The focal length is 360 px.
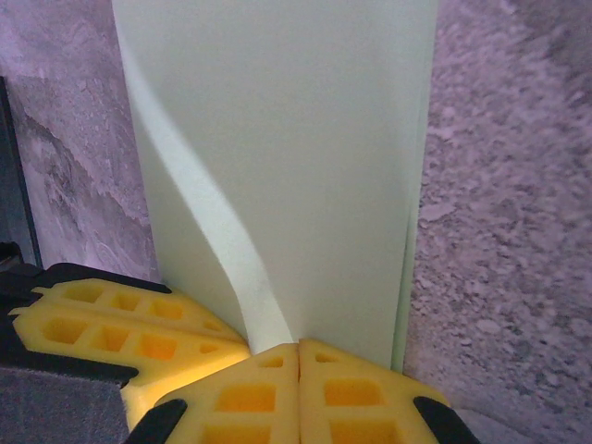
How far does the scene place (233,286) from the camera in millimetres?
113

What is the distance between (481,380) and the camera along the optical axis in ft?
0.202

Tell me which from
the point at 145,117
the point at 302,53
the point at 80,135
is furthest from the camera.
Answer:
the point at 80,135

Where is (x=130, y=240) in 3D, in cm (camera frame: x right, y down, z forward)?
(-8.1, 0.9, 17.4)

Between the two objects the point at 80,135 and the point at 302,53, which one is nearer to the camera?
the point at 302,53

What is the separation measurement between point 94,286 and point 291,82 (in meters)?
0.089

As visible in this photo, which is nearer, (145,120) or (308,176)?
(308,176)

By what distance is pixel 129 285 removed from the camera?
0.122 metres

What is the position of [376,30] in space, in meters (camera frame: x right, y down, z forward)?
(0.014, -0.033, 0.062)

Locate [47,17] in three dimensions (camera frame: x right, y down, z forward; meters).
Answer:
(-0.136, -0.112, 0.195)

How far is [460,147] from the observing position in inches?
2.20

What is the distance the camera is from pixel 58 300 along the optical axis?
0.102 metres

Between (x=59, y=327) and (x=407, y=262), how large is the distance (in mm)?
90

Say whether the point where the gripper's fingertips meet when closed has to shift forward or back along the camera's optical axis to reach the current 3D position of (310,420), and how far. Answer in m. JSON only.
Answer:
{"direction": "back", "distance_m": 0.036}

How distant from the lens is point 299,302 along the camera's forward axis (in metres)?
0.092

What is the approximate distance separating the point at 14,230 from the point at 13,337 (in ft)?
1.221

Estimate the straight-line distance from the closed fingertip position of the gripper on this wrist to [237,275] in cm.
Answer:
3.2

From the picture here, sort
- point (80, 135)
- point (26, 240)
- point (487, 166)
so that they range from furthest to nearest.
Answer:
point (26, 240)
point (80, 135)
point (487, 166)

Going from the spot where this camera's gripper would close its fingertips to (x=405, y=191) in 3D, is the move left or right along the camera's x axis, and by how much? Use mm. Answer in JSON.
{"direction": "right", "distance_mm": 18}

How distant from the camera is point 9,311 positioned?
0.093 metres

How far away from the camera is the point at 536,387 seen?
0.055m

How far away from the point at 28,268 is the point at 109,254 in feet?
0.317

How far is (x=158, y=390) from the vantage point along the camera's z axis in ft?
0.280

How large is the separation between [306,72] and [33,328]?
0.089 m

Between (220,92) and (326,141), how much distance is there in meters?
0.039

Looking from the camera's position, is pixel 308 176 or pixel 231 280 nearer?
pixel 308 176

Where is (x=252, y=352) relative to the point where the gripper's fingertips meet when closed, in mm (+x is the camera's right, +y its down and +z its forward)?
(-15, 6, 20)
